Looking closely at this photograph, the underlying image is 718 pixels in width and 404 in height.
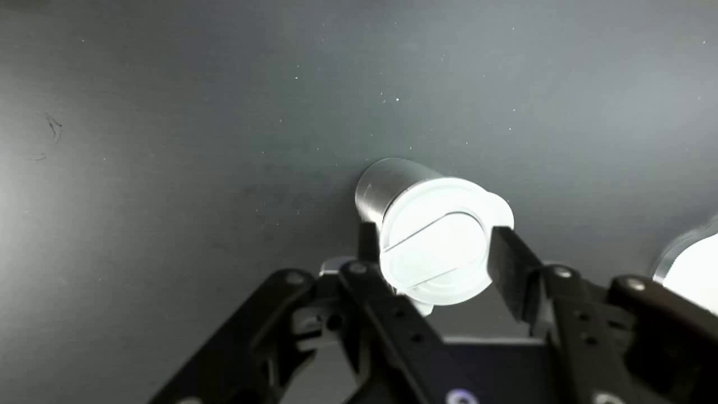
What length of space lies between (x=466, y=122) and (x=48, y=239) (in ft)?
1.69

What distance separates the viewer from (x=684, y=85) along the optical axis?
20.16 inches

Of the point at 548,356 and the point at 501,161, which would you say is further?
the point at 501,161

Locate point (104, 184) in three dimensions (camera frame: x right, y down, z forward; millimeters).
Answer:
(-299, -22, 479)

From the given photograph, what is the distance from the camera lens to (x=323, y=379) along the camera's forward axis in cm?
54.1

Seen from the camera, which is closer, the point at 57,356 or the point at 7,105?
the point at 7,105

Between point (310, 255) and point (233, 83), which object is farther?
point (310, 255)

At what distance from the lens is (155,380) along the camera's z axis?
0.52 m

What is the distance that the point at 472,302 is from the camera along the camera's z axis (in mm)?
540

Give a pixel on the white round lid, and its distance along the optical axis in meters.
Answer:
(440, 241), 0.268 meters

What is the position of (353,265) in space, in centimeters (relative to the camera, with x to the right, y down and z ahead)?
(-0.2, 1.9, 12.7)

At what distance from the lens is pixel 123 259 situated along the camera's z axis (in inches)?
19.50

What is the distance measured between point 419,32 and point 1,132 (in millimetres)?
485

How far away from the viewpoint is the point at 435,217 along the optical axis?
267mm

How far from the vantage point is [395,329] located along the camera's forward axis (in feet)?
0.30

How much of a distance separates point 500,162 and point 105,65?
0.47 metres

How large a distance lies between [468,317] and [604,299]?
0.44 meters

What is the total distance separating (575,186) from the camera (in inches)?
20.60
